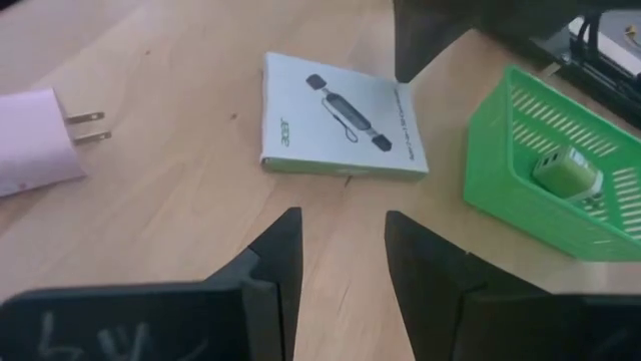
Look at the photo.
What's the left-right and up-down distance between where the gripper is pointing and the pink charger, in cm? -> 13.3 to the left / 1.6 up
whats the distance gripper tips -> the box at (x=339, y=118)
I need it in cm. Leave out the unit. -> 12.6
Is the pink charger still farther away than 6cm along the line the tool tip is pointing? Write 1 for yes and 0 for no. -> 0
